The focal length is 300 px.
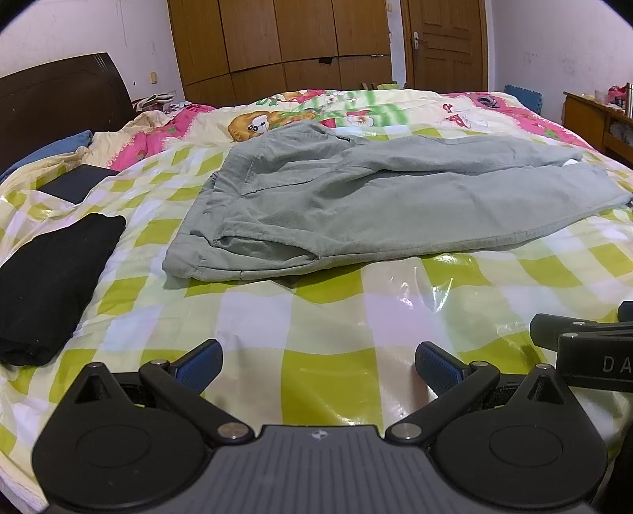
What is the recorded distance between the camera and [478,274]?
20.6 cm

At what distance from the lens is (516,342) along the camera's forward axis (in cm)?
15.4

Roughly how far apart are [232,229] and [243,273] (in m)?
0.06

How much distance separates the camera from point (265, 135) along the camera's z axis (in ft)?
1.34

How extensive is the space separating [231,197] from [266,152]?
95mm

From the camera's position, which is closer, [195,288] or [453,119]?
[195,288]

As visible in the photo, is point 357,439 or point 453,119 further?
point 453,119

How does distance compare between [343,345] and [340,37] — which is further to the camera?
[340,37]

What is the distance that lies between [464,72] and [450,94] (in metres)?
1.92

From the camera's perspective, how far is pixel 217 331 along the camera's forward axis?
0.18 metres

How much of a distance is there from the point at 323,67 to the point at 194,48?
107.0 centimetres

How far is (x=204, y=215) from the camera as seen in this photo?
1.023ft

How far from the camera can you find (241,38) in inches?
65.52

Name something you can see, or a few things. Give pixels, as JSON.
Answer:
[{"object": "folded black garment", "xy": [50, 276]}]

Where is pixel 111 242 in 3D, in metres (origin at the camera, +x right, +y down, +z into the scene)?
(-0.281, -0.044, 0.326)

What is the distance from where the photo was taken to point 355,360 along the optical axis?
0.16m

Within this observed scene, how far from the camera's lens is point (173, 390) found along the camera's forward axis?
0.240 ft

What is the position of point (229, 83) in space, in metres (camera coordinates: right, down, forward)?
(-0.714, -1.527, 1.919)
